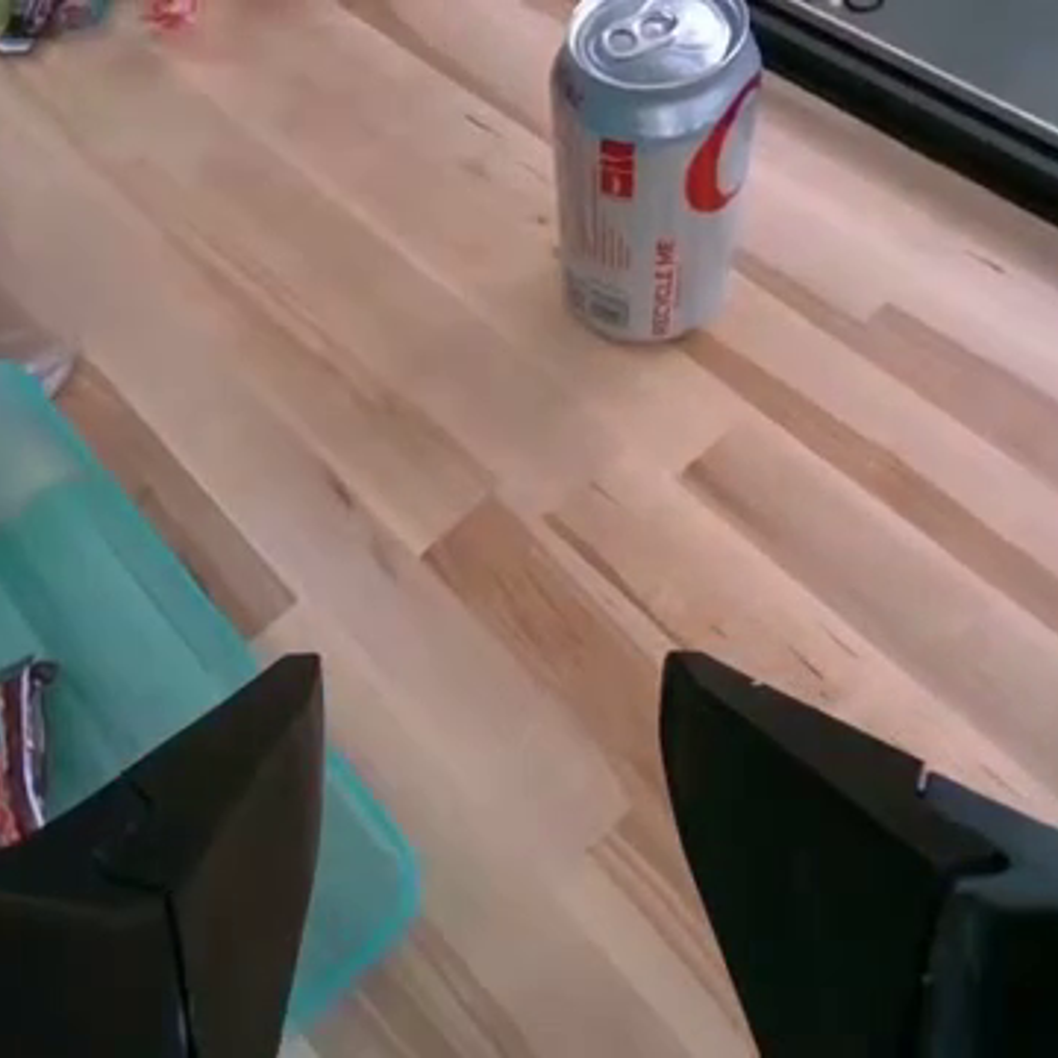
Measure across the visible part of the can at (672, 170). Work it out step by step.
Physical size ~ 6.1 cm
Endpoints: (556, 170), (745, 170)
Size in the image = 745 - 556 = 189 px
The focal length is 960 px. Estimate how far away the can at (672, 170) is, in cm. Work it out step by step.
Distance = focal length * physical size / size in the image = 960 * 6.1 / 189 = 31.0 cm
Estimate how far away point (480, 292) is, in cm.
41.3
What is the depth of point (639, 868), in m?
0.305
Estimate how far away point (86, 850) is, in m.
0.063
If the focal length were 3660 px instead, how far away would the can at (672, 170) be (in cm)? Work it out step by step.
Distance = focal length * physical size / size in the image = 3660 * 6.1 / 189 = 118.1 cm
